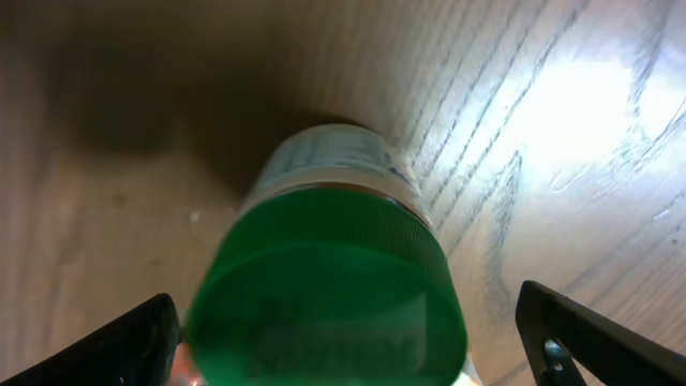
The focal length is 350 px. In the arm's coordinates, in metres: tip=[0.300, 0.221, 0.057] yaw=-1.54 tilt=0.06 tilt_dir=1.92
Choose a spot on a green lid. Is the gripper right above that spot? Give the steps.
Green lid: pixel (333, 290)
Where the gripper would land: (339, 319)
Offset right in the image ≈ 0.000 m
Offset up in the image ≈ 0.024 m
Image right, in the arm's axes = (cos(yaw), sin(yaw)) = (cos(-1.54), sin(-1.54)) = (0.031, -1.000)
Image up, in the arm's axes = (-sin(yaw), cos(yaw)) = (1.000, 0.031)
Move = offset right × image right + offset up × image up = 0.000 × (0.031, -1.000) + 0.024 × (1.000, 0.031) = (0.024, 0.001) m
Goal = tip + move = (0.300, 0.221) + (0.024, 0.001) = (0.324, 0.222) m
Length of the move = √(0.024² + 0.001²) = 0.024 m
Lined up (within 0.02 m)? 0.024 ≥ 0.02, so no
